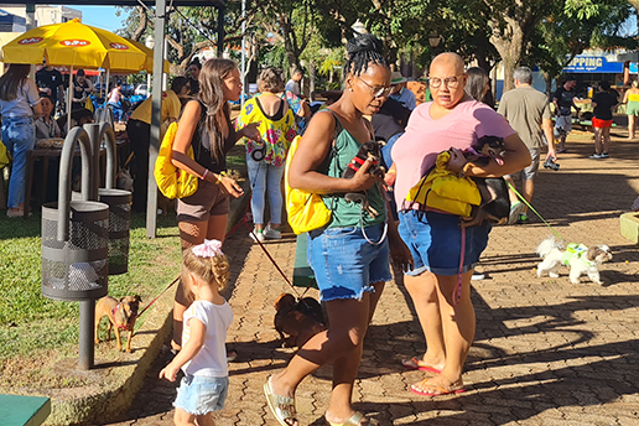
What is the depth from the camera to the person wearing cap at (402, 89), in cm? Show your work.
Edges: (392, 72), (411, 111)
Physical size parallel to the image plane: about 38.5 cm
Apparent size = sqrt((411 - 392)^2 + (111 - 72)^2) = 43 px
Focal length: about 780 px
Distance = focal length * physical size / apparent size = 780 * 38.5 / 43 = 698.4 cm
